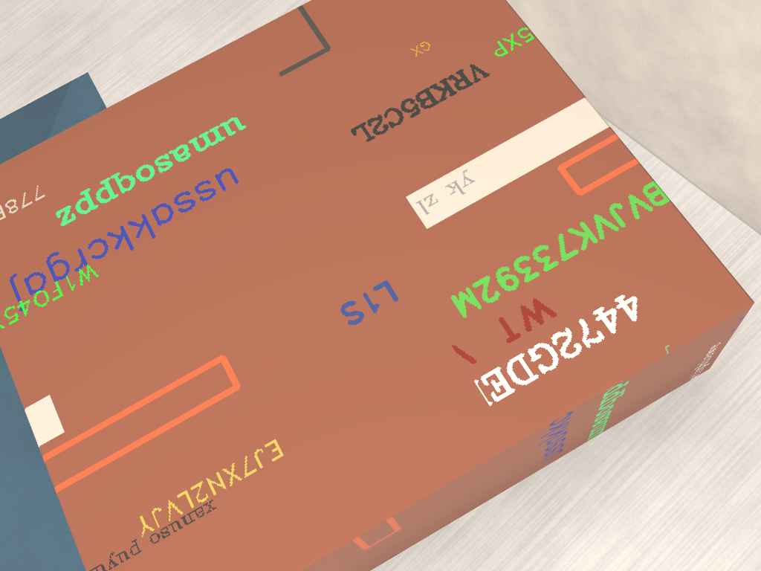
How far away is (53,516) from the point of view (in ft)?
1.039

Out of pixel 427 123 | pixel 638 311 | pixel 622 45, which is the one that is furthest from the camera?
pixel 622 45

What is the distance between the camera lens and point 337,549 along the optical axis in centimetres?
23.9

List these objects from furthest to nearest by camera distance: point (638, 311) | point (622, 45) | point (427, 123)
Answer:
1. point (622, 45)
2. point (427, 123)
3. point (638, 311)

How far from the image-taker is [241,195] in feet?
0.935

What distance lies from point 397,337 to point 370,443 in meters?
0.032

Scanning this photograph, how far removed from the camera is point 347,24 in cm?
30.6

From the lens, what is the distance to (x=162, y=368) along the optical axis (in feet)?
0.870

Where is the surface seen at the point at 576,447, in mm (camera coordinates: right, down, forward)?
(66, 54, 300)

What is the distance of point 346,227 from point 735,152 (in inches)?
12.73

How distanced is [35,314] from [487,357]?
0.140 m

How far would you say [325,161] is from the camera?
286mm

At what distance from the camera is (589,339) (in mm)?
252

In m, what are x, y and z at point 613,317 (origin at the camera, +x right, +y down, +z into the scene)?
(0.066, 0.009, 0.253)

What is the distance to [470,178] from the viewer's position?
0.277 m

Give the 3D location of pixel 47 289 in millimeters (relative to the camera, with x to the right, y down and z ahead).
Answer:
(-105, 1, 281)

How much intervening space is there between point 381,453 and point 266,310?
56 mm

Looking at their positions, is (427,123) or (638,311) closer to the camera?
(638,311)

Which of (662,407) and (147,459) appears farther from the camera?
(662,407)

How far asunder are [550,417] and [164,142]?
0.506 ft

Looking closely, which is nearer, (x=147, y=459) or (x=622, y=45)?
(x=147, y=459)

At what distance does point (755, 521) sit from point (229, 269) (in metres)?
0.186

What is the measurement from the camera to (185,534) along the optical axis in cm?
24.5
